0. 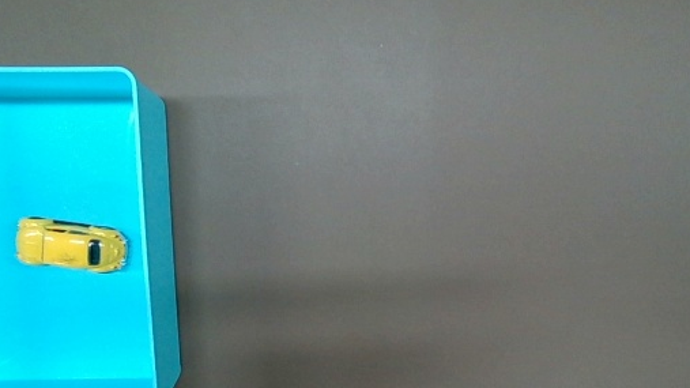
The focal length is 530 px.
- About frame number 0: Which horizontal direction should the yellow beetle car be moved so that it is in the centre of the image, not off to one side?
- right
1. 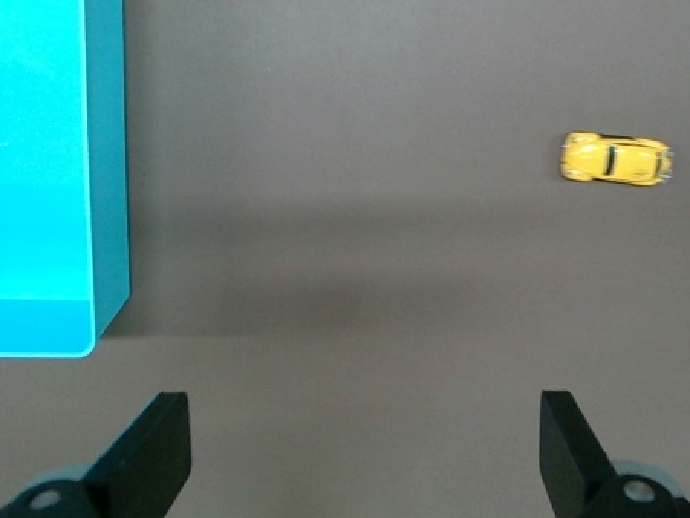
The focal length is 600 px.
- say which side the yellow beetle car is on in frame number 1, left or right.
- right
